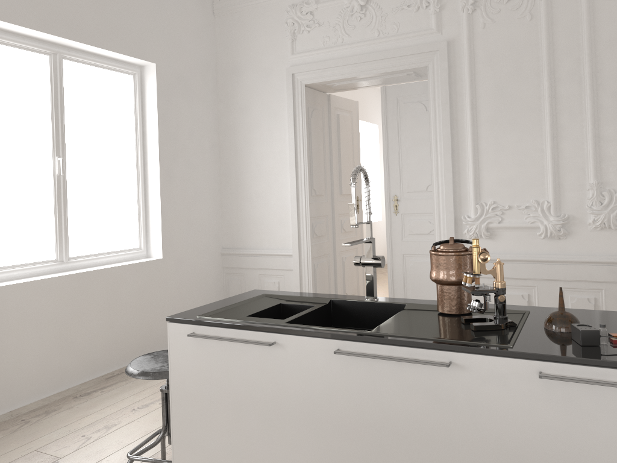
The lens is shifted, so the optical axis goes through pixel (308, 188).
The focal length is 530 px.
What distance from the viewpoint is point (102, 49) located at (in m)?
4.34

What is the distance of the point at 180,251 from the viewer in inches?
198

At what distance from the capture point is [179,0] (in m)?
5.16

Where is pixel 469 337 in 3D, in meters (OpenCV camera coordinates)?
(0.50, 0.46, 1.66)

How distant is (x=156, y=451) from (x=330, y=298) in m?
1.41

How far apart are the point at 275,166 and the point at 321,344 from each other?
3.62 metres

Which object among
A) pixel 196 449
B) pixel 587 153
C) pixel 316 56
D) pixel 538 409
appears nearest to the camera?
pixel 538 409

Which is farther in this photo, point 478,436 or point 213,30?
point 213,30

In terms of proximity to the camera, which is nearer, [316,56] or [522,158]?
[522,158]

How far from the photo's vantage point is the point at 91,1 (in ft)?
13.9

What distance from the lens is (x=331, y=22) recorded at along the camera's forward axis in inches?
197

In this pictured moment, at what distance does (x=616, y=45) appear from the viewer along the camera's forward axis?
12.8ft

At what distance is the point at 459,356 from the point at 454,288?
43cm

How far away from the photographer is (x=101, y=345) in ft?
13.8

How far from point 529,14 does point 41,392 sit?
15.0 feet

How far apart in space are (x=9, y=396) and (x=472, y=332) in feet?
10.6

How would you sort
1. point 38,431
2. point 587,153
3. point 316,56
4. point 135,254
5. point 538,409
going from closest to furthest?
point 538,409
point 38,431
point 587,153
point 135,254
point 316,56

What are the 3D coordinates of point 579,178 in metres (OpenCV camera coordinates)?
(2.05, -0.08, 4.03)

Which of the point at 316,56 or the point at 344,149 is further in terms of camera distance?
the point at 344,149

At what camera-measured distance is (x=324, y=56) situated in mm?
5037

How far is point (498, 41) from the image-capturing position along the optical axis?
430 cm

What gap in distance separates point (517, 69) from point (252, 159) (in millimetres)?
2621

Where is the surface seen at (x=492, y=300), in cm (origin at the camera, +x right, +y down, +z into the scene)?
(149, 90, 432)
